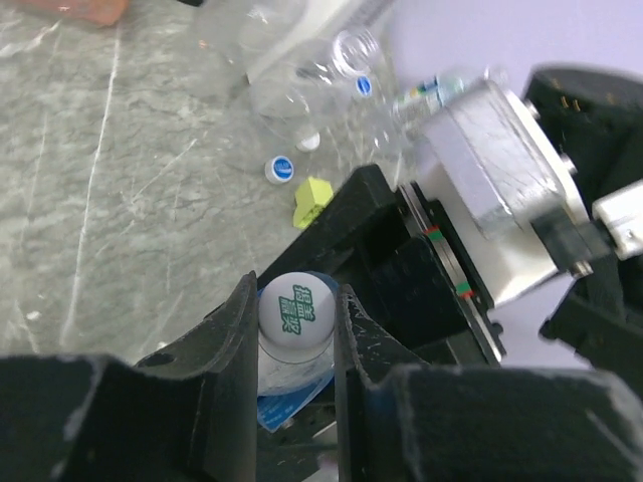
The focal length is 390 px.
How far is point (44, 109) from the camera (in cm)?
32.7
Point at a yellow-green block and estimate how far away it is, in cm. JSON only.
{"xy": [313, 195], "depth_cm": 44.0}
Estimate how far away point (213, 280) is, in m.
0.402
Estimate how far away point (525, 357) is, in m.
0.592
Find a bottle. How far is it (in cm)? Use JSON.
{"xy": [398, 121], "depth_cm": 49.2}
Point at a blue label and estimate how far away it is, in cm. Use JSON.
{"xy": [367, 87], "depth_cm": 54.4}
